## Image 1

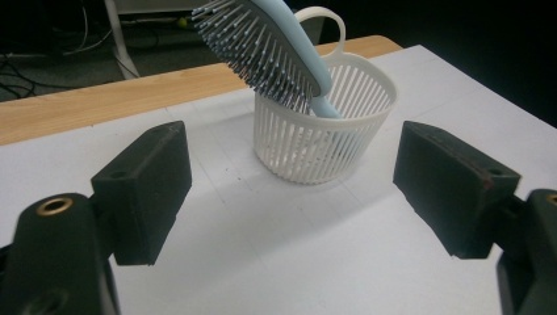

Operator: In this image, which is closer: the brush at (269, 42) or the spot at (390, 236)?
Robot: The brush at (269, 42)
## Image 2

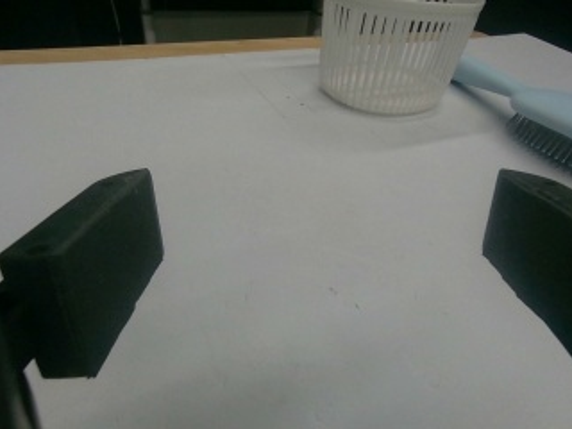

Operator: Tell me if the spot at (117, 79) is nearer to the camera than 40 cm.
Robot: Yes
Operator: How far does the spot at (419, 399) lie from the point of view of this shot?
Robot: Roughly 15.2 cm
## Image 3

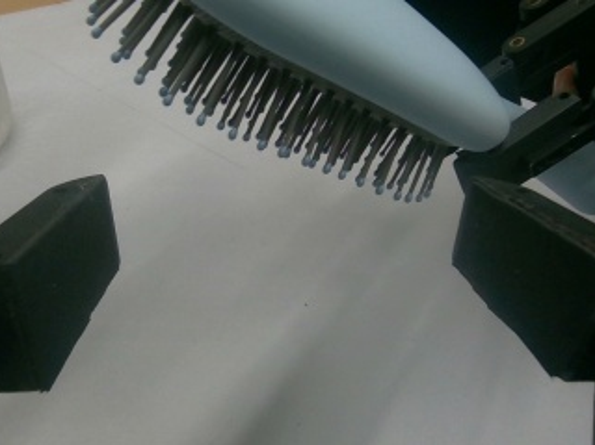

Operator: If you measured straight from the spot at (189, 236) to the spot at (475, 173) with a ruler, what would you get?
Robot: Roughly 13.8 cm
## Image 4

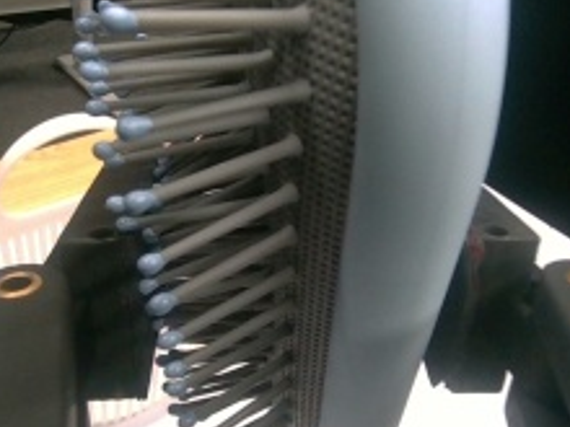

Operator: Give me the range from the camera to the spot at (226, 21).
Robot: Roughly 6.8 cm
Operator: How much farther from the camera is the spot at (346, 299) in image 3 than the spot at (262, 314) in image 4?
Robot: 11.8 cm
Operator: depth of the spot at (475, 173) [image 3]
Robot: Roughly 13.6 cm
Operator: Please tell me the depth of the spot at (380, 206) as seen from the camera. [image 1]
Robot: Roughly 29.6 cm
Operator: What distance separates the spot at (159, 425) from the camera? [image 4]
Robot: Roughly 31.1 cm
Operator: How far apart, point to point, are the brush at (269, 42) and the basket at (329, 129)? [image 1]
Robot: Roughly 8.6 cm
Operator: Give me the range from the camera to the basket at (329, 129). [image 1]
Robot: Roughly 23.2 cm
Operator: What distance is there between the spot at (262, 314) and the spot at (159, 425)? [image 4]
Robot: Roughly 25.8 cm
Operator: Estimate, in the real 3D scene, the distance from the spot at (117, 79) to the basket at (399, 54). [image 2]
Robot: Roughly 24.3 cm
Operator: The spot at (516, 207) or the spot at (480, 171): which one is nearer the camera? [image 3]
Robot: The spot at (516, 207)
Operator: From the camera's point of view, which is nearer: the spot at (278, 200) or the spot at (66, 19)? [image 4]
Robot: The spot at (278, 200)
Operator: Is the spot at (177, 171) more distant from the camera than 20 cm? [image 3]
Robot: Yes
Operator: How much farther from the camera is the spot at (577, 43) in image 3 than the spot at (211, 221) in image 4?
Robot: 7.4 cm
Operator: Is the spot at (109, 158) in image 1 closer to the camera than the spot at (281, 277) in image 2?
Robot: No
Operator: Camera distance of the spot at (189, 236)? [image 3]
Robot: Roughly 20.9 cm
